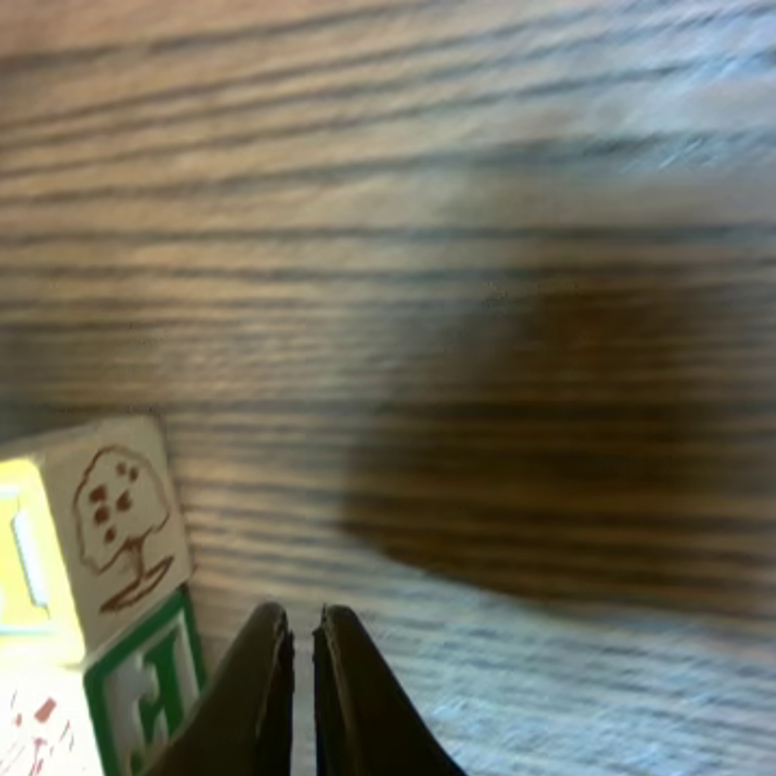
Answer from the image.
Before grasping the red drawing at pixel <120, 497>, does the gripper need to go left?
Yes
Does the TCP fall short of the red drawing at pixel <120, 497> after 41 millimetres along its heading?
No
